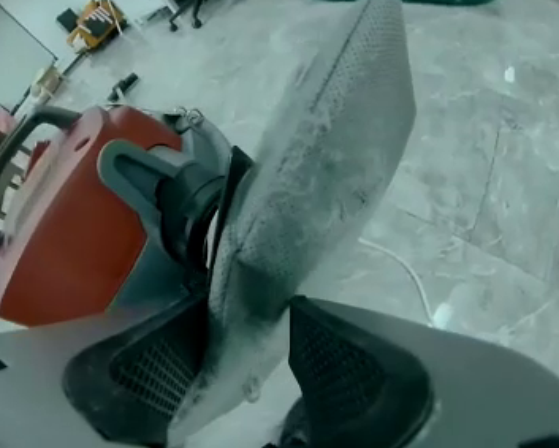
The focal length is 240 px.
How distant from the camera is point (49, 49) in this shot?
281.8cm

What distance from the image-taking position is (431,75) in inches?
20.66

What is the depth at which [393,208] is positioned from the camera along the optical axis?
471 mm

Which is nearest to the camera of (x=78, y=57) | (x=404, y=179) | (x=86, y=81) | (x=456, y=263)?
(x=456, y=263)

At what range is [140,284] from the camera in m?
0.143

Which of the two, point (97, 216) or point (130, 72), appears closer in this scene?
point (97, 216)

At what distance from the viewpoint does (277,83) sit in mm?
717

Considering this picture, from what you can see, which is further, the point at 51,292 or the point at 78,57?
the point at 78,57

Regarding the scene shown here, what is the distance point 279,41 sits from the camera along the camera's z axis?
0.805m

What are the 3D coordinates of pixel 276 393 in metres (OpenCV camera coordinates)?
(0.002, 0.333, 0.435)

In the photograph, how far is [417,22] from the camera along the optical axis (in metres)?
0.596

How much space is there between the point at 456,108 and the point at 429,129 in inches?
3.85

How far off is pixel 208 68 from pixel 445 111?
966 mm

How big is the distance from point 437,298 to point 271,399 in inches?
14.09

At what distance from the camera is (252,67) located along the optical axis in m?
0.801

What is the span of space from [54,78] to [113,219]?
199.45 inches

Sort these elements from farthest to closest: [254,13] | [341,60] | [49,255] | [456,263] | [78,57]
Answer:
[78,57]
[254,13]
[456,263]
[49,255]
[341,60]

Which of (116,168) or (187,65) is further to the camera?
(187,65)

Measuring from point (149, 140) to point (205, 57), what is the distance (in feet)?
3.812

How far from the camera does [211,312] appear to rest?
9.1cm

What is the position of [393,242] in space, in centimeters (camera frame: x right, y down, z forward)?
(21.8, 4.0, 45.2)

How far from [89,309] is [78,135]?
4.69 inches

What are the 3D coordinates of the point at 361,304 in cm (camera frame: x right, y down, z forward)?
(15.2, 15.0, 43.7)
